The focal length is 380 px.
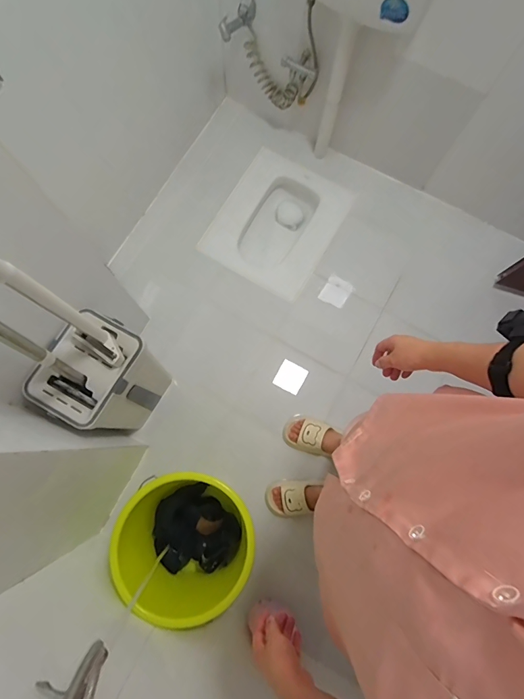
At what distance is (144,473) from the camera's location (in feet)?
3.803

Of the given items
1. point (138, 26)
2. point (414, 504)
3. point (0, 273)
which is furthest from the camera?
point (138, 26)

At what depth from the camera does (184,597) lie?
0.931 meters

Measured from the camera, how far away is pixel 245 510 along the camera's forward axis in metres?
0.885

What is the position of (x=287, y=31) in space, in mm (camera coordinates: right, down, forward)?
(78, -946, 1141)

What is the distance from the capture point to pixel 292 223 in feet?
4.898

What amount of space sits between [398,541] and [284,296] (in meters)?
1.156

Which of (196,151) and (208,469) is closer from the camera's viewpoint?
(208,469)

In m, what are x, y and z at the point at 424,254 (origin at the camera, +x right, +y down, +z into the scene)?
(0.620, -0.362, 1.445)

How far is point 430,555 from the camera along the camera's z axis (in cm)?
24.1

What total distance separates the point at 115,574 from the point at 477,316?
1.396 metres

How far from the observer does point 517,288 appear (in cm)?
130.0

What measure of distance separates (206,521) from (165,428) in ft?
1.074

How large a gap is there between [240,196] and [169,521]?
1129mm

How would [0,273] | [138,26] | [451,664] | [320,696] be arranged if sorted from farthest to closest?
[138,26] → [0,273] → [320,696] → [451,664]

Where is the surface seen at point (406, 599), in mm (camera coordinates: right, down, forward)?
(96, 166, 249)

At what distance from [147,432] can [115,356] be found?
0.448 meters

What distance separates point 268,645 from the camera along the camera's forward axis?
0.485m

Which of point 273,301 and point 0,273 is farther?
point 273,301

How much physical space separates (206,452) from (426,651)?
1040mm

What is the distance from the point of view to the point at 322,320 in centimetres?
139.0

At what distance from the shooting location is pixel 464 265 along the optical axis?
4.545ft
